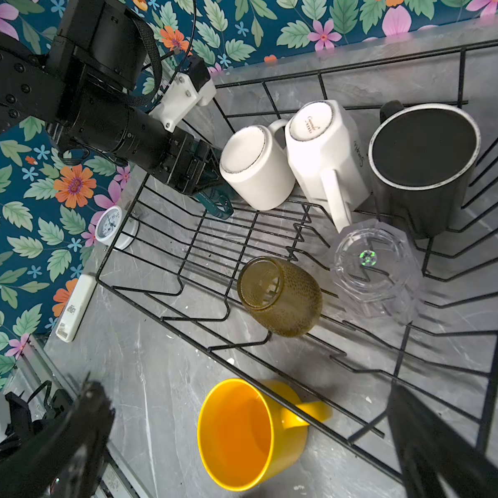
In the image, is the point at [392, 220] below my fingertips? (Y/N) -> N.
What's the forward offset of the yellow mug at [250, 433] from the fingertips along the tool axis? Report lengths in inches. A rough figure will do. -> 5
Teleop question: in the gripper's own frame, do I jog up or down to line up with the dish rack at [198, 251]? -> down
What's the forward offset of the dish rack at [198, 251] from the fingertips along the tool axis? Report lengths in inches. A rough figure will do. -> 15
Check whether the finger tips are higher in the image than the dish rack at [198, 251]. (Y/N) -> N.
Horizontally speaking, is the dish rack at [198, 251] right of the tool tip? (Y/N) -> N.
